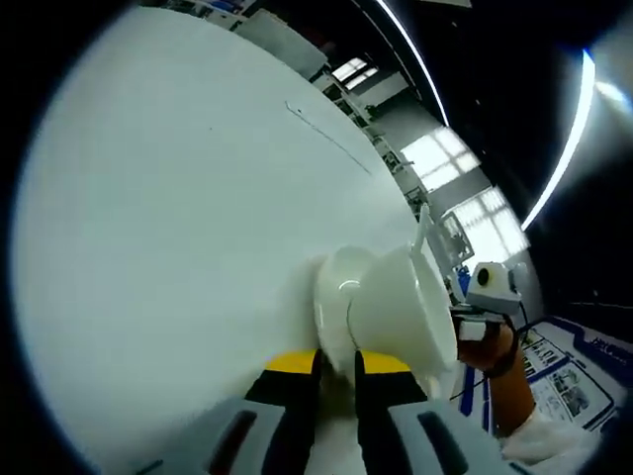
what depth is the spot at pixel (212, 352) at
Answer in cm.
7.4
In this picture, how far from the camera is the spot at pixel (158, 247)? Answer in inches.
2.8
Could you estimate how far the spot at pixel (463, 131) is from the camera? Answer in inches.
139.5
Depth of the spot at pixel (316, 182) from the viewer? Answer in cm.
23.0
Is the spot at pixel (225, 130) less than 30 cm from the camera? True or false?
True.
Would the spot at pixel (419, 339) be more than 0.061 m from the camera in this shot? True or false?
True.
